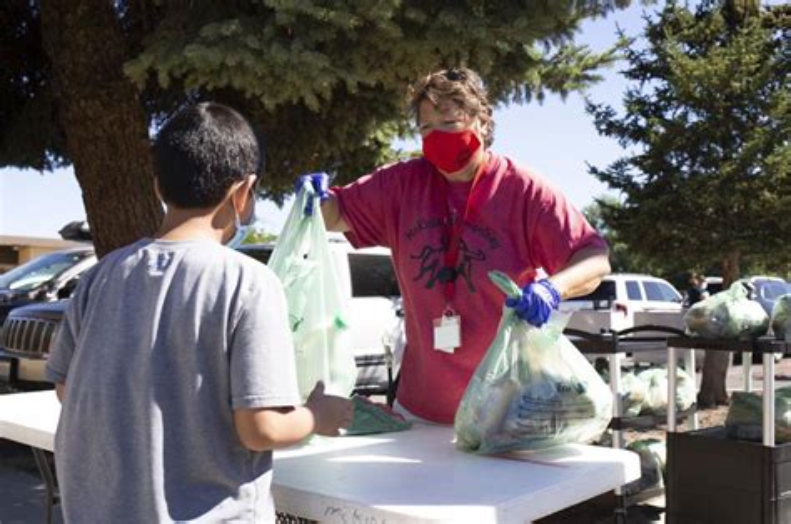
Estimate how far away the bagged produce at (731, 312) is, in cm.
352.3
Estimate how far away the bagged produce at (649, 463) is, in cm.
546.1
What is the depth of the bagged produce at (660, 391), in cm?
494.9
